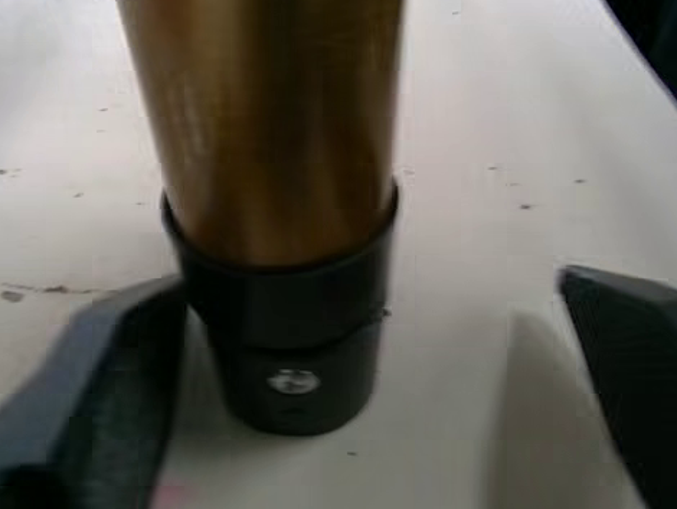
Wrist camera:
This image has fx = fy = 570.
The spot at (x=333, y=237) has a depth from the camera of 3 inches.
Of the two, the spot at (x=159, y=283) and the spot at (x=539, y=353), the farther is the spot at (x=539, y=353).
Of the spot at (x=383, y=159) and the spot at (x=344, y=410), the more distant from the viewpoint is the spot at (x=344, y=410).
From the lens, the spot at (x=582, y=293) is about 4 inches away.
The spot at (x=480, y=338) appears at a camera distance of 4 inches.
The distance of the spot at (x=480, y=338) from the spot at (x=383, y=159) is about 2 inches.
